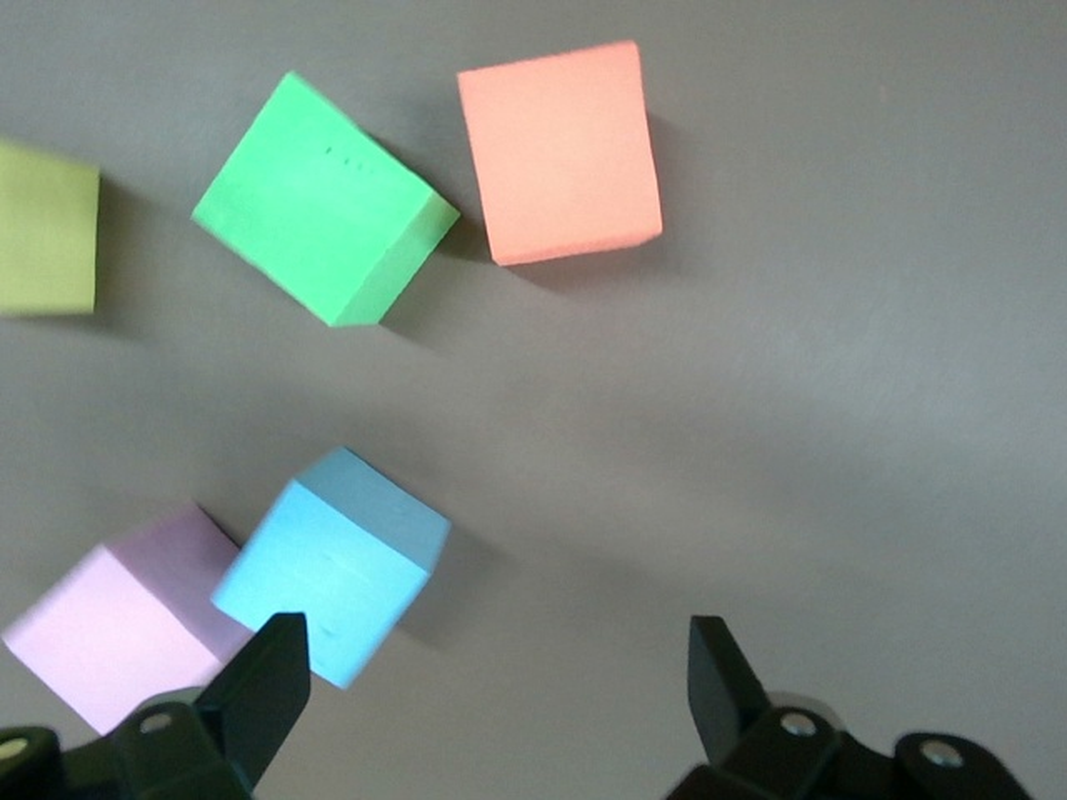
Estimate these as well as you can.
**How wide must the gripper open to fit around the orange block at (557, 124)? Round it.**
About 6 cm.

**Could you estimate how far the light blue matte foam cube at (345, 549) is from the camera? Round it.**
About 24 cm.

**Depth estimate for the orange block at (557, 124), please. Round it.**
About 22 cm.

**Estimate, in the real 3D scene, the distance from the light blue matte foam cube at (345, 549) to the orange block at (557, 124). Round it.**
About 17 cm.

